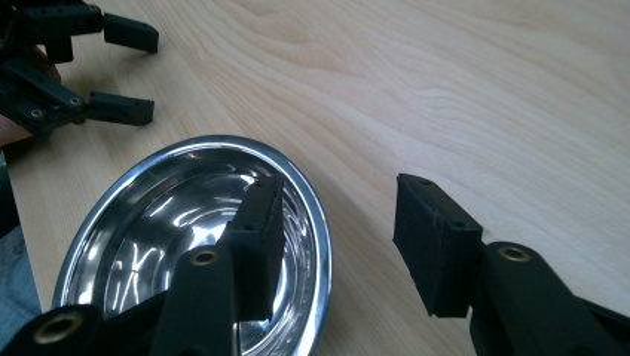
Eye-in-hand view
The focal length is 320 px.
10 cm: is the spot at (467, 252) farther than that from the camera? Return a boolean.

False

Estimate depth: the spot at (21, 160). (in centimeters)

Its depth is about 26.9 cm.

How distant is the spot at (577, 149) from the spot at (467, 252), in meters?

My estimate is 0.139 m.

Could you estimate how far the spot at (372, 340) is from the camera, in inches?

Roughly 6.1 in from the viewpoint.

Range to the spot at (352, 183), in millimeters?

It's about 188 mm away.

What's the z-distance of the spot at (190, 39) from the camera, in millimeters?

It's roughly 274 mm from the lens.

